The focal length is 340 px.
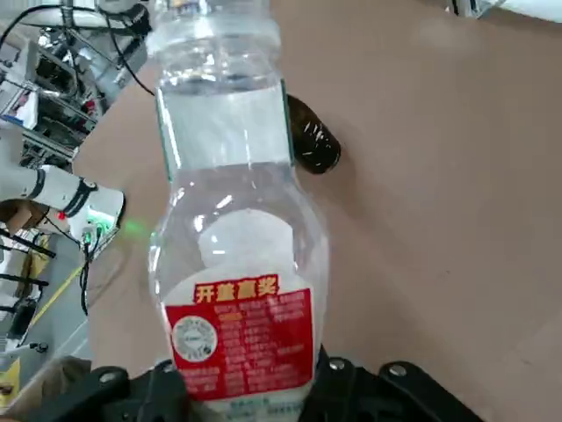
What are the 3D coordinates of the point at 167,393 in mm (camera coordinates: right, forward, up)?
(-30, 88, -47)

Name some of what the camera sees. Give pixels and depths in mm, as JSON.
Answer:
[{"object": "drink", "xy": [240, 290], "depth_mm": 90}]

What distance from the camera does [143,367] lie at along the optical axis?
76.5 centimetres

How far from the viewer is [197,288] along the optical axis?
90mm

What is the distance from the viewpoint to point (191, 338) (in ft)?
0.298

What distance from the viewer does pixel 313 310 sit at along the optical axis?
9.7 cm

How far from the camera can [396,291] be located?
0.516 metres

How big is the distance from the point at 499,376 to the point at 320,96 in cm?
61.6

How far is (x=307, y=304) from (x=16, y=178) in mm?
1022

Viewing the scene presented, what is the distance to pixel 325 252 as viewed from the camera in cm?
10.6

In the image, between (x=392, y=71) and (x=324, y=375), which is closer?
(x=324, y=375)

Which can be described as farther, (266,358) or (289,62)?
(289,62)

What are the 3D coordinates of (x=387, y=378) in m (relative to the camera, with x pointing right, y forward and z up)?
(0.030, 0.095, -0.047)

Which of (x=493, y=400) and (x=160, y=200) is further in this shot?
(x=160, y=200)

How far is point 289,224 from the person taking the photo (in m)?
0.102

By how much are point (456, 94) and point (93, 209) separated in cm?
98.5

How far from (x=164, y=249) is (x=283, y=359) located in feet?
0.150

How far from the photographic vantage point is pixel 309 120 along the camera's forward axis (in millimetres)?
587
